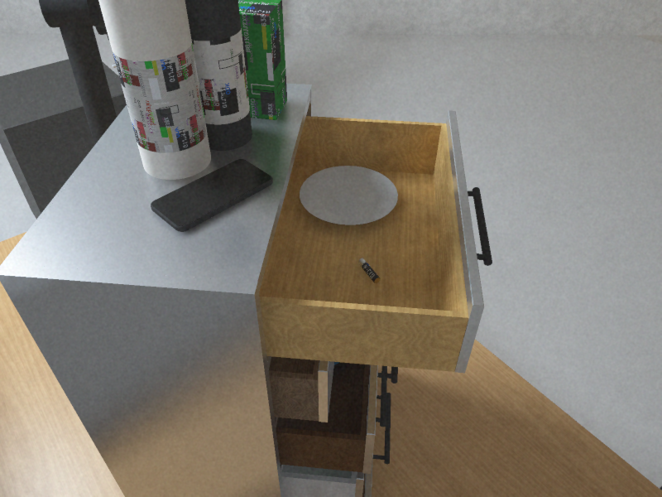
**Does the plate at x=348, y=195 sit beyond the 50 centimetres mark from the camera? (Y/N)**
Y

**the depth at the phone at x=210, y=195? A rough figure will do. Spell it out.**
sixty-five centimetres

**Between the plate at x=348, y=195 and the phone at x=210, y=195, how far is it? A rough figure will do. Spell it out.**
twenty-nine centimetres

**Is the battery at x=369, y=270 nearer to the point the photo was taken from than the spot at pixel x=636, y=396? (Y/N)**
Y

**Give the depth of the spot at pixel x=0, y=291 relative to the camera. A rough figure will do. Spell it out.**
one hundred fifty-two centimetres

